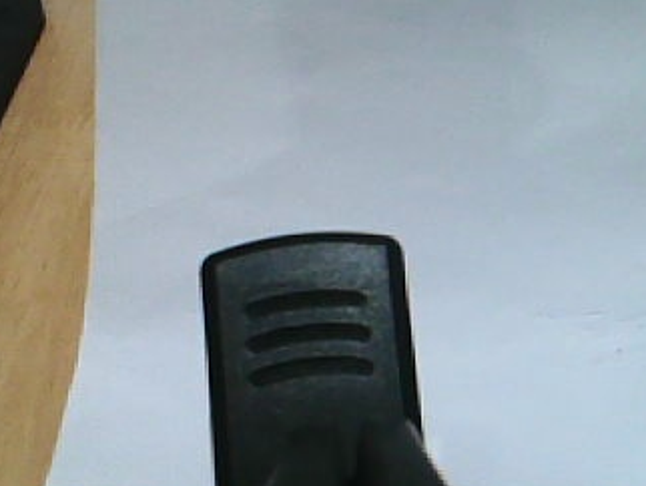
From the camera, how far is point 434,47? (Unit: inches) 11.5
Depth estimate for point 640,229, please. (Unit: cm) 25.1
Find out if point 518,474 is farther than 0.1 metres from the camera Yes.
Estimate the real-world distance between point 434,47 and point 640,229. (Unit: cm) 8.3
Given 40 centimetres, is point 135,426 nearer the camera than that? Yes.
